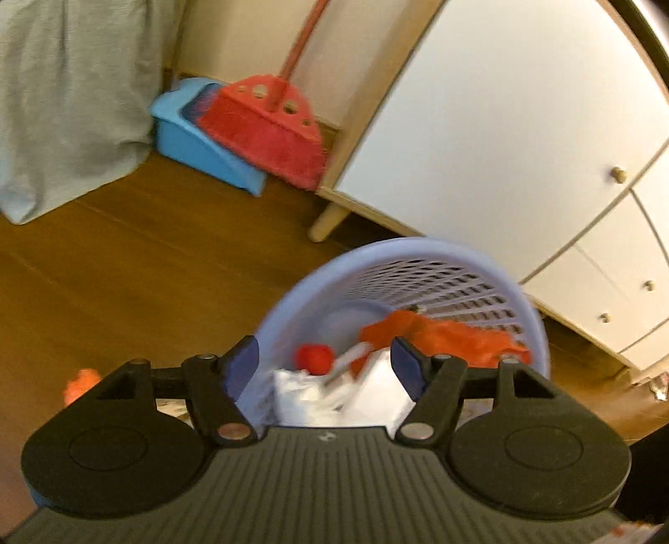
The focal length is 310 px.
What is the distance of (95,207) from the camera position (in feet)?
1.280

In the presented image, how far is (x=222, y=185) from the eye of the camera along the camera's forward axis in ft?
1.727

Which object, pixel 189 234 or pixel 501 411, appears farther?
pixel 189 234

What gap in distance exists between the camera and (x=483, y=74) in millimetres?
272

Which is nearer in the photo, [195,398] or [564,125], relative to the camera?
[195,398]

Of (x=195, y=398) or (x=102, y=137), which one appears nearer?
(x=195, y=398)

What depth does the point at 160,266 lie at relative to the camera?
39.0 centimetres

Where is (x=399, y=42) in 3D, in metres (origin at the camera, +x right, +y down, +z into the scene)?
(0.079, -0.257, 0.273)

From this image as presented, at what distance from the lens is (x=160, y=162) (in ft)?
1.636

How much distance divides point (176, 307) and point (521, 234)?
0.515 metres

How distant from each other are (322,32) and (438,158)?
16.18 inches

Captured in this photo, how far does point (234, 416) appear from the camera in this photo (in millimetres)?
67

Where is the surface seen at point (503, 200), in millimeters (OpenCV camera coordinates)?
(249, -103, 388)

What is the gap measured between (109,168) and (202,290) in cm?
29.2

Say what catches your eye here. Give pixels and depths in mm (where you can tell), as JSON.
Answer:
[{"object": "orange plastic bag", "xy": [451, 335], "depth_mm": 250}, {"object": "lavender mesh basket", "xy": [468, 255]}, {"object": "white cabinet", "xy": [501, 147], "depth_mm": 334}, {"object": "red broom", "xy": [268, 126], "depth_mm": 535}, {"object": "red cap", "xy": [313, 355]}, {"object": "blue dustpan", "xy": [196, 142], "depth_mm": 474}]

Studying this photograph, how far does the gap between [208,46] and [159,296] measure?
58.9 cm

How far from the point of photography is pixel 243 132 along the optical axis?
0.547 meters

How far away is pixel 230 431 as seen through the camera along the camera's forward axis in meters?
0.062
